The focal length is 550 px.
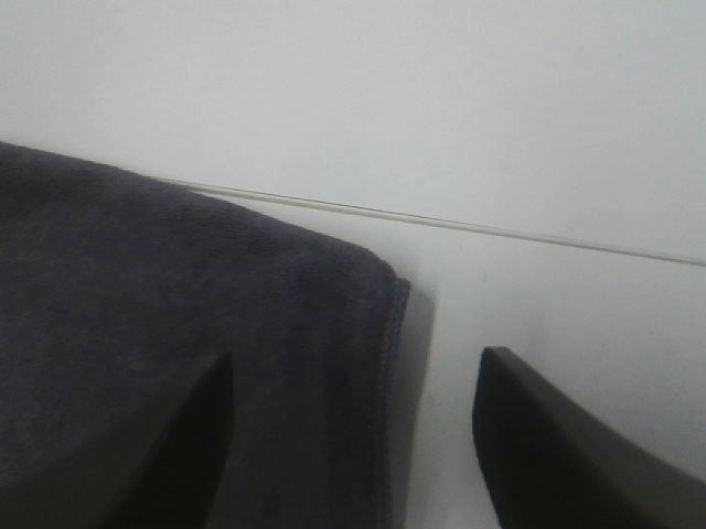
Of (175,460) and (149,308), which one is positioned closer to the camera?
(175,460)

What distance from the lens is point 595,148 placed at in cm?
22.7

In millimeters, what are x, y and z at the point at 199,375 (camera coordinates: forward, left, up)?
(101, 28, -24)

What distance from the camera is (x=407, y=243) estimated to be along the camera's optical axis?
217 mm

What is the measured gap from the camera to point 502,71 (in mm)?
249

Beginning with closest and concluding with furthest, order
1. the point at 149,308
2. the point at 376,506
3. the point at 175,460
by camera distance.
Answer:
the point at 175,460
the point at 376,506
the point at 149,308

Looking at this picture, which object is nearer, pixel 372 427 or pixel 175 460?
pixel 175 460

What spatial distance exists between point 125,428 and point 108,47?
0.249 m

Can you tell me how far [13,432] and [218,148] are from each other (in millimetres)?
135

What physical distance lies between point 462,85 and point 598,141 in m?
0.062

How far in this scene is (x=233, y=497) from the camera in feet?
0.602

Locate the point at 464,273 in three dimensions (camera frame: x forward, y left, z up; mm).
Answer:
(209, -42, -11)

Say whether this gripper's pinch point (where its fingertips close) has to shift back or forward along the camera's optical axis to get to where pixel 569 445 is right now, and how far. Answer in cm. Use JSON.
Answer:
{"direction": "back", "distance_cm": 4.0}

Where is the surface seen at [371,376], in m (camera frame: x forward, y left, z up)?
(0.194, -0.006, -0.046)

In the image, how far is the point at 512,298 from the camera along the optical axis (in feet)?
0.665

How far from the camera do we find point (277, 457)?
0.188 m

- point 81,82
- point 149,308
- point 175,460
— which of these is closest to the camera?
point 175,460

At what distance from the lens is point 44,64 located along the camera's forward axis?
0.279 metres

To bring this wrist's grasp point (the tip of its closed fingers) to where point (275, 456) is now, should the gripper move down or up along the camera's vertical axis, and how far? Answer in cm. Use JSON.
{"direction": "down", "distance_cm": 4.0}

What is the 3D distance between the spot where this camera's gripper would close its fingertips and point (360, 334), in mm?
80

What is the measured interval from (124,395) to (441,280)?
124mm

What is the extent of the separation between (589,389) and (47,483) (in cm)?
16.7

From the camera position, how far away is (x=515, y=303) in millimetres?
202

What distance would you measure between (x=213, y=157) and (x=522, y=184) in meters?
0.133

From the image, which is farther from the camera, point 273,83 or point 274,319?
point 273,83

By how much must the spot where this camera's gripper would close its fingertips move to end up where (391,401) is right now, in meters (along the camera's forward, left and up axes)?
(0.070, -0.013, -0.023)

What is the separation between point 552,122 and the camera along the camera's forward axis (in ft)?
0.770
